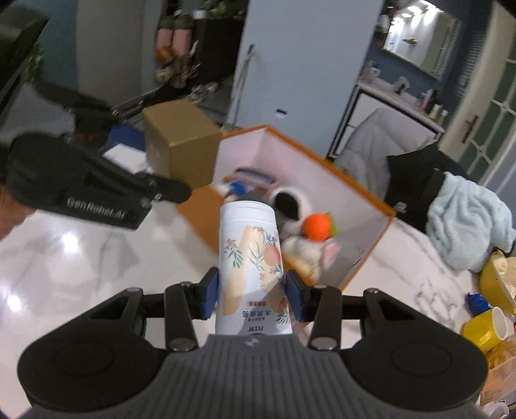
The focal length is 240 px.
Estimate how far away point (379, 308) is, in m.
0.073
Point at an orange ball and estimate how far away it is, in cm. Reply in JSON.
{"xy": [318, 224], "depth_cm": 34.4}
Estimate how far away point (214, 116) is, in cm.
229.5
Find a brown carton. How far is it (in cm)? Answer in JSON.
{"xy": [181, 137], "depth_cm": 15.3}
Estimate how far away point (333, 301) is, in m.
0.083
